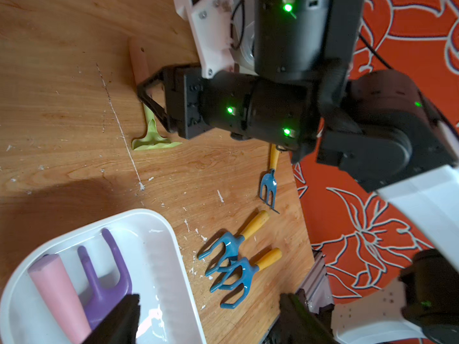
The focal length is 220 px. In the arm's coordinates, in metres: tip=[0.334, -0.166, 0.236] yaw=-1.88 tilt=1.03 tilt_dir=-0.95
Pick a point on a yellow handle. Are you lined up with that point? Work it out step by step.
Yellow handle: at (262, 217)
Spot straight below the gripper: (72, 272)
Gap right in the picture ≈ 0.368 m
Gap up in the picture ≈ 0.089 m
Picture right, in the arm's axes = (cos(yaw), sin(yaw)) = (cos(-1.88), sin(-1.88)) = (-0.304, -0.953)
Picture up, in the arm's axes = (-sin(yaw), cos(yaw)) = (0.953, -0.304)
Move = gap right × picture right + gap up × picture up = 0.368 × (-0.304, -0.953) + 0.089 × (0.953, -0.304) = (-0.027, -0.378) m
Goal = tip + move = (0.334, -0.166) + (-0.027, -0.378) = (0.307, -0.544) m
Length of the move = √((-0.027)² + (-0.378)²) = 0.379 m
Lined up (within 0.02 m)? 0.379 ≥ 0.02, so no
